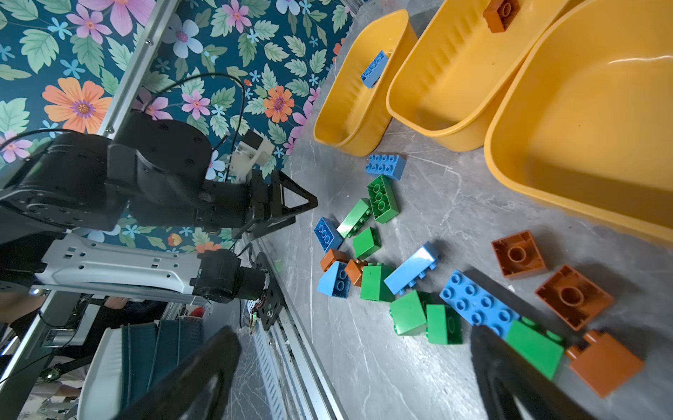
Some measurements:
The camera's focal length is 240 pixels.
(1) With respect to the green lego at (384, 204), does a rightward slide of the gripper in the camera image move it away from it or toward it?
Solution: Toward it
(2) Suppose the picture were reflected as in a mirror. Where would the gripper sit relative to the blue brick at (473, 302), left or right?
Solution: Right
